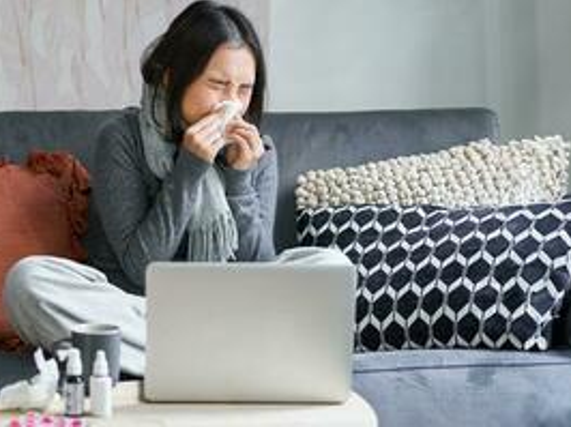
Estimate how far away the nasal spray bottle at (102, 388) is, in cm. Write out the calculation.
Edge pixels: (101, 350), (100, 417)
Physical span: about 9.8 cm
Span in pixels = sqrt((101 - 100)^2 + (417 - 350)^2) = 67 px
Focal length: about 2260 px
Depth = focal length * physical span / span in pixels = 2260 * 9.8 / 67 = 330.6 cm
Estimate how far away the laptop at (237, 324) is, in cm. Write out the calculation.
Edge pixels: (146, 329), (354, 329)
Physical span: about 30.8 cm
Span in pixels = 354 - 146 = 208 px
Depth = focal length * physical span / span in pixels = 2260 * 30.8 / 208 = 334.7 cm
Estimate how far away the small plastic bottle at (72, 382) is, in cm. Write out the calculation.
Edge pixels: (71, 348), (74, 417)
Physical span: about 10.0 cm
Span in pixels = sqrt((74 - 71)^2 + (417 - 348)^2) = 69 px
Depth = focal length * physical span / span in pixels = 2260 * 10.0 / 69 = 327.5 cm
